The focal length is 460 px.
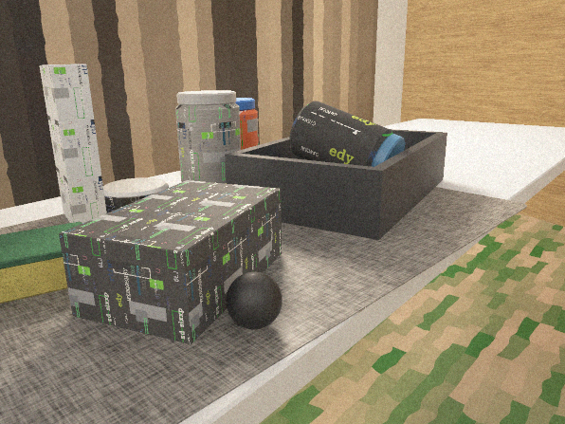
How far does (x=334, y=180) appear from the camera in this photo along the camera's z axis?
49.2 cm

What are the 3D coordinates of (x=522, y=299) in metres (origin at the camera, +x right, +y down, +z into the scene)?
(1.064, 0.385, 2.041)

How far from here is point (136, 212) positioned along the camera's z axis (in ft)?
1.205

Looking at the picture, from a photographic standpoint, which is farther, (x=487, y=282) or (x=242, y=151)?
(x=487, y=282)

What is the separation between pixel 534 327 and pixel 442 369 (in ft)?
1.683

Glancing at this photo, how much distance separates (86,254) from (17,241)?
123mm

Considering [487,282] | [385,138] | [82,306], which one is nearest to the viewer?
[82,306]

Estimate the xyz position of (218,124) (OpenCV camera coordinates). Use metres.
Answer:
(-0.082, -0.112, 0.586)

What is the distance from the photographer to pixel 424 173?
24.17 inches

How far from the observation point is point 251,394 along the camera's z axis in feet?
0.873

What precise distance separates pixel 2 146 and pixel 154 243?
61.9cm

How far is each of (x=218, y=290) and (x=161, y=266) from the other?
0.180 ft

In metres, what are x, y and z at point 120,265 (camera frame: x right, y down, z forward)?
(-0.110, 0.036, 0.310)

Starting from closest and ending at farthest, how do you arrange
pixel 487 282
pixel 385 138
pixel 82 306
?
1. pixel 82 306
2. pixel 385 138
3. pixel 487 282

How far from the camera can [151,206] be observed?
382 millimetres

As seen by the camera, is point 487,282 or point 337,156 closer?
point 337,156

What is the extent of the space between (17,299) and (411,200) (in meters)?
0.441

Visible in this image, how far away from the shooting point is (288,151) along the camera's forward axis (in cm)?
66.6

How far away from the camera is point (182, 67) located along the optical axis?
1006mm

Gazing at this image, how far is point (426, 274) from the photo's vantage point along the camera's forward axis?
44.1 cm

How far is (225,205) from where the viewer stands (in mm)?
381

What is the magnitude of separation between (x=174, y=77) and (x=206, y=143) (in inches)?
18.80
